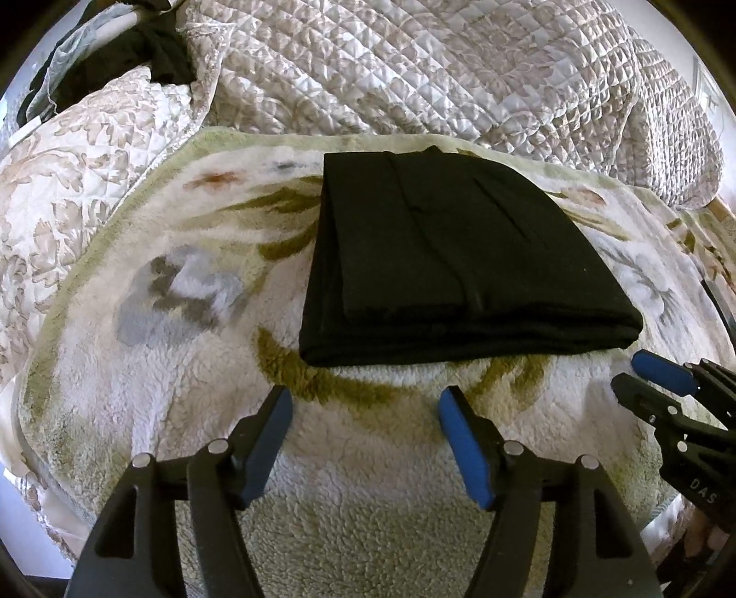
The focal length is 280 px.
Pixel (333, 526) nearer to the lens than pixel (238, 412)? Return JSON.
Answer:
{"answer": true}
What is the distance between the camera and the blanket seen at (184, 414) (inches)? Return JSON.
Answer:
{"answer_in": 4.1}
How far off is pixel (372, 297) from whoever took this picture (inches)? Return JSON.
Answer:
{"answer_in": 4.4}
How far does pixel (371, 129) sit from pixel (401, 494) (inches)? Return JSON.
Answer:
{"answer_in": 18.0}
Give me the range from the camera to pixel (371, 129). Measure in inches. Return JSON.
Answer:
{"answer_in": 14.7}
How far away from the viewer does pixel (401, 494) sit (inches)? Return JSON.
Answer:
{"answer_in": 3.6}
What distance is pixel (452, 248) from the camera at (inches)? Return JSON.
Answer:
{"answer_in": 5.3}
